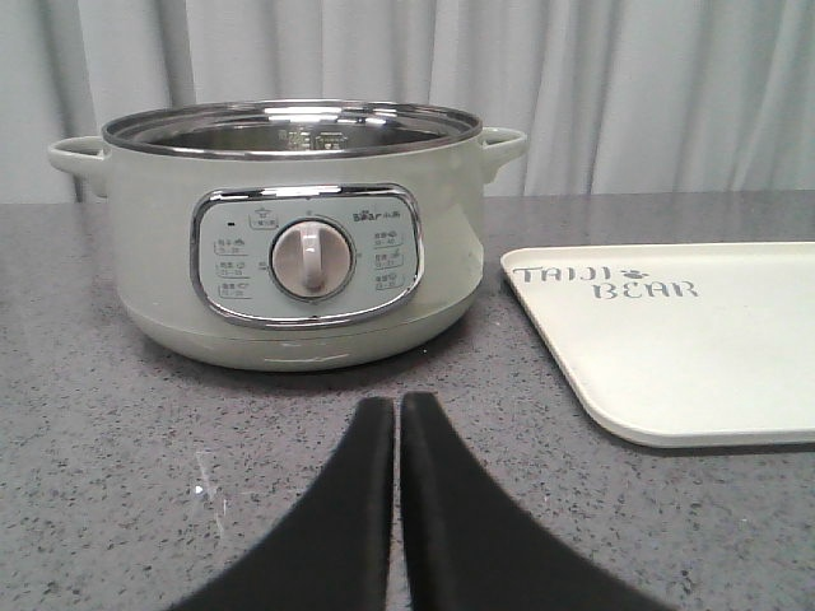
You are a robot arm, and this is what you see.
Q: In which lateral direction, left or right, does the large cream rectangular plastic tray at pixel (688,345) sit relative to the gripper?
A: right
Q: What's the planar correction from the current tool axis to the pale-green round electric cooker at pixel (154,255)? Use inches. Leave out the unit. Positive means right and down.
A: -4.9, 1.6
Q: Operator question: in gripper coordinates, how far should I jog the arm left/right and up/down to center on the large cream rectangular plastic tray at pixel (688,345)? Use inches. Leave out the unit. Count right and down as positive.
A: 7.4, 4.5
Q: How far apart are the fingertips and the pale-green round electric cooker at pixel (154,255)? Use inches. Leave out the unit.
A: 10.1
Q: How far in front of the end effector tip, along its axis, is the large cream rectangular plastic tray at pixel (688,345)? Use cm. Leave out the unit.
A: 25.0
